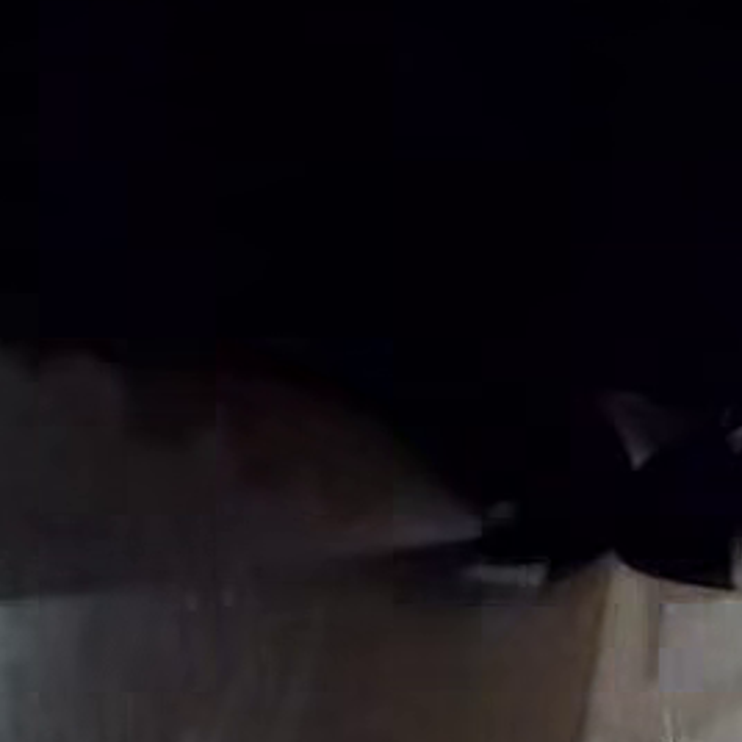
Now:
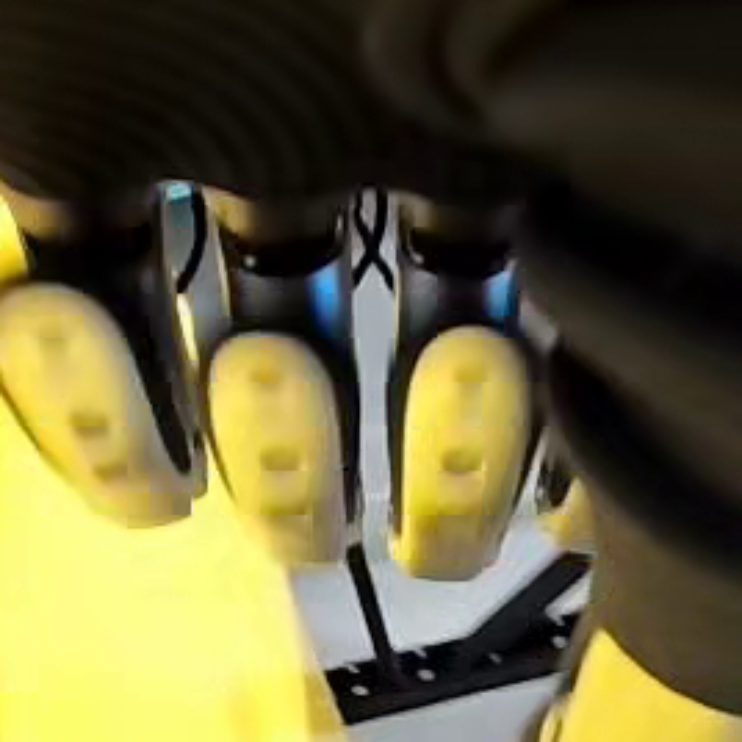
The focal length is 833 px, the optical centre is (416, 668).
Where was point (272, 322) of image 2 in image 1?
moved
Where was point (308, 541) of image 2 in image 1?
moved
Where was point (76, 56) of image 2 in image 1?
on the gripper
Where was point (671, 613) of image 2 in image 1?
on the gripper
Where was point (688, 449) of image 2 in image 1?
on the gripper
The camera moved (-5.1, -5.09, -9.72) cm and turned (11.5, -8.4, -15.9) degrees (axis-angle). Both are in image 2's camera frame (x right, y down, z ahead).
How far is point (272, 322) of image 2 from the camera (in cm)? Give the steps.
In image 1: it moved, so can't triangulate
Estimated depth: about 9.7 cm
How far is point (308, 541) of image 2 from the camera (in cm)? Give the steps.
In image 1: it moved, so can't triangulate
Estimated depth: about 12.1 cm
